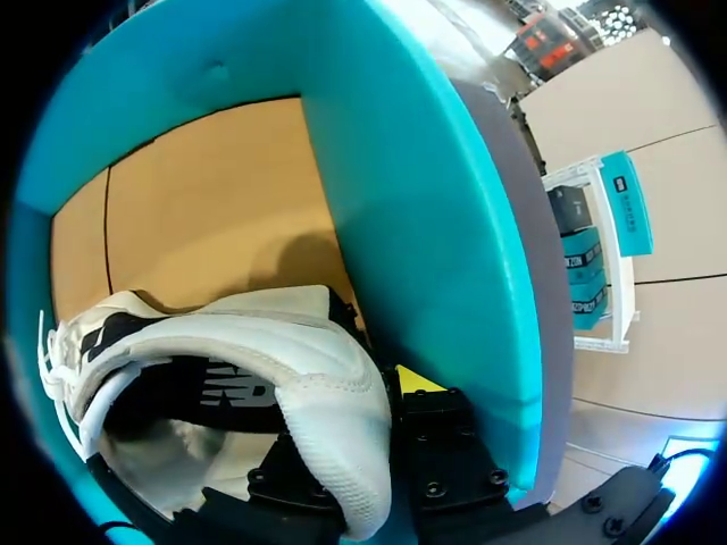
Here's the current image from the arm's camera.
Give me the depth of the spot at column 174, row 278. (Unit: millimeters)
About 126mm
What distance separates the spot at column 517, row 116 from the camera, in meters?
About 1.497m
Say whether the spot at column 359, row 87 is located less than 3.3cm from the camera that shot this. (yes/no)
No
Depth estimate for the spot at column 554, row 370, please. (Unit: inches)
About 10.5in
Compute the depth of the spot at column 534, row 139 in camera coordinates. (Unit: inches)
About 56.2in
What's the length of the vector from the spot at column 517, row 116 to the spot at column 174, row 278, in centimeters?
About 242.7cm
